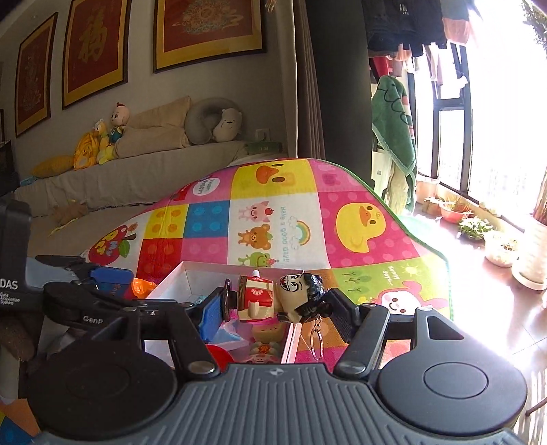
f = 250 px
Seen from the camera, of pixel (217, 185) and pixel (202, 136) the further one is pixel (202, 136).
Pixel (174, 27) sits 1083 mm from the camera.
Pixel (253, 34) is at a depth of 1109 mm.
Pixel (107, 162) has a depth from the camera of 1224 mm.
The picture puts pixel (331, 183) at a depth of 591 mm.
